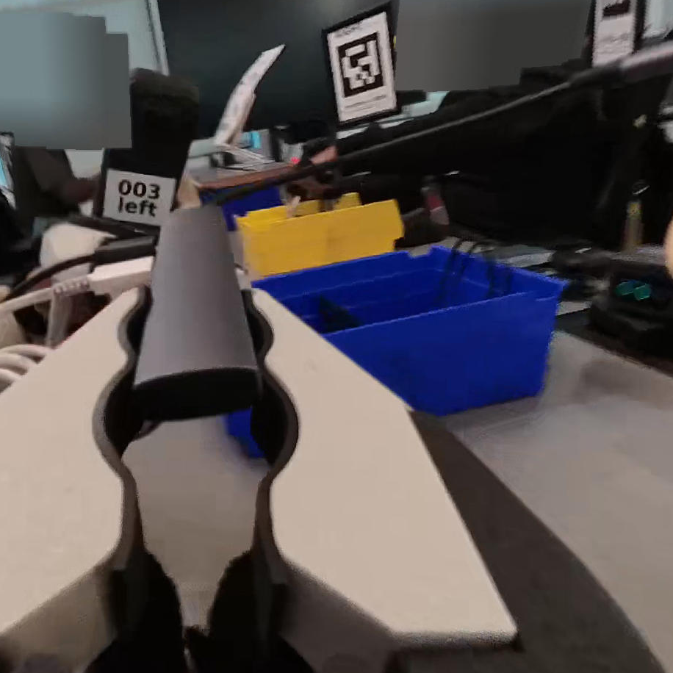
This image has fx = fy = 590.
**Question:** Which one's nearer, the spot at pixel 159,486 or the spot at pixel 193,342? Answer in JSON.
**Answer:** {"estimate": "spot at pixel 193,342"}

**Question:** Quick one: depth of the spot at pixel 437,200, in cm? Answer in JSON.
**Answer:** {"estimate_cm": 136.7}

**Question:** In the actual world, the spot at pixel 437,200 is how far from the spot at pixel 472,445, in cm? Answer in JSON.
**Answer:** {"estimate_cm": 94.8}

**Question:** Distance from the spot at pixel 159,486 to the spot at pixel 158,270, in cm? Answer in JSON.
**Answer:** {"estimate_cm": 37.1}

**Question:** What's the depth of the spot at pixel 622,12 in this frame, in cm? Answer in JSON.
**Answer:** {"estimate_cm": 100.6}

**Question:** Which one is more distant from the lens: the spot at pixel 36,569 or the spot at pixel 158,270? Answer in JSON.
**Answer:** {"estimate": "spot at pixel 158,270"}

